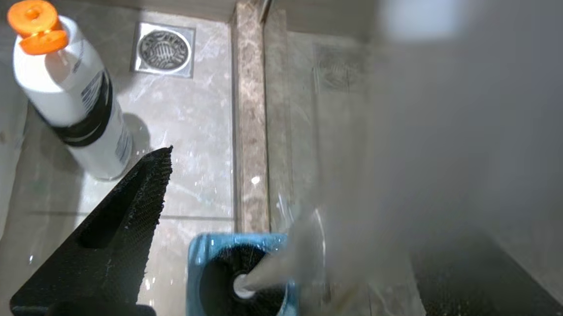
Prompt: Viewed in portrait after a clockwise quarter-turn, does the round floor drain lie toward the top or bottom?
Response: top

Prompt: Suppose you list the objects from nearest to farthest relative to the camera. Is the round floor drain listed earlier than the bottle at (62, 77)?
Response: no

